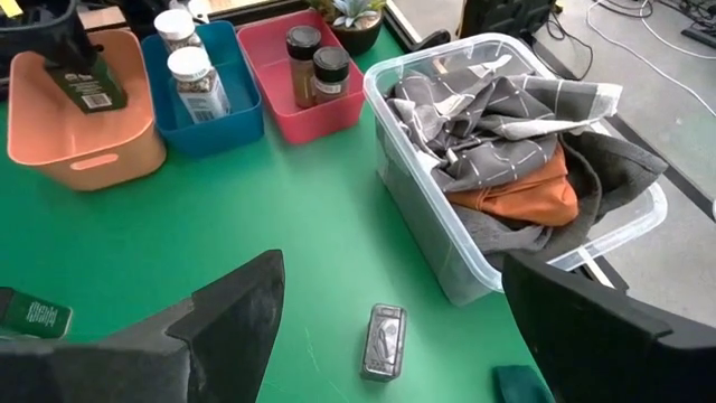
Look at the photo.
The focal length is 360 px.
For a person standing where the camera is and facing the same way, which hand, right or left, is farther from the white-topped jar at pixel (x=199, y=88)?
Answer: right
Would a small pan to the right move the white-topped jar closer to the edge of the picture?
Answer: yes
